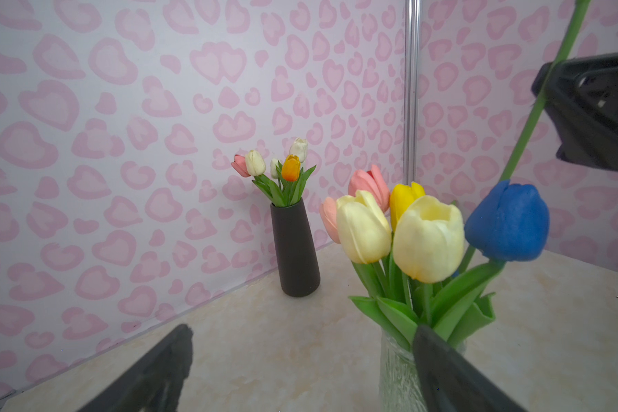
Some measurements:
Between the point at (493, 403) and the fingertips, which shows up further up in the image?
In the image, the fingertips appear further up.
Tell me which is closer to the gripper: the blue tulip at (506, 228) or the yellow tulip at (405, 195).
Measured against the blue tulip at (506, 228) and the yellow tulip at (405, 195), the gripper tips sit closer to the blue tulip.
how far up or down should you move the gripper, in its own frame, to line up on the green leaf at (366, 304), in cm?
For the arm to point straight at the green leaf at (366, 304), its up/down shift in gripper coordinates is 3.4 centimeters down.
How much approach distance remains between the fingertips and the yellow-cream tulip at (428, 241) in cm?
The gripper's remaining advance to be level with the yellow-cream tulip at (428, 241) is 2.9 centimeters.
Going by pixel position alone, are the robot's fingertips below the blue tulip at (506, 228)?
Yes.
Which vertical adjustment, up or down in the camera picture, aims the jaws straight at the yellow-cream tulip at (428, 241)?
In the camera picture, the jaws need to travel toward the yellow-cream tulip at (428, 241) by going up.
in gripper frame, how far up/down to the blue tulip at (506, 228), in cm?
In gripper coordinates, the vertical correction needed to align with the blue tulip at (506, 228) is 2.3 centimeters up.
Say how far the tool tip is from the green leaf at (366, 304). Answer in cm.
The Euclidean distance from the gripper fingertips to the green leaf at (366, 304) is 7.3 centimeters.
